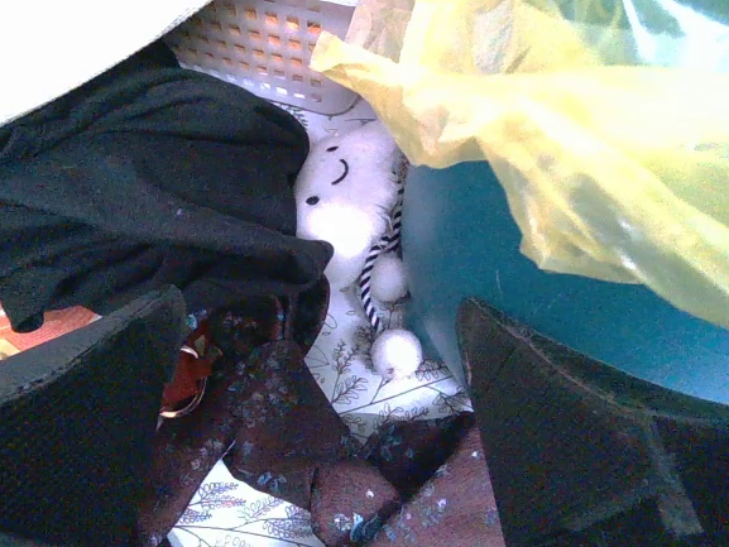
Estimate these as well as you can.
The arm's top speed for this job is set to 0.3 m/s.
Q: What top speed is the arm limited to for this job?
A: The arm's top speed is limited to 0.3 m/s.
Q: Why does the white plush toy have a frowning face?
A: The plush toy's face is actually smiling, not frowning.
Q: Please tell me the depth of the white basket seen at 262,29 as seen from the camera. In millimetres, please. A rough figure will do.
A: 229 millimetres
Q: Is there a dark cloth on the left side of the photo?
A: Yes, a dark cloth lies on the left side.
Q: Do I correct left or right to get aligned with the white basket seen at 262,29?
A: left
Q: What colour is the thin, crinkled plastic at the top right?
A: The crinkled plastic is yellow.
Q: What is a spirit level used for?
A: A spirit level is used to check whether a surface is perfectly horizontal or vertical.
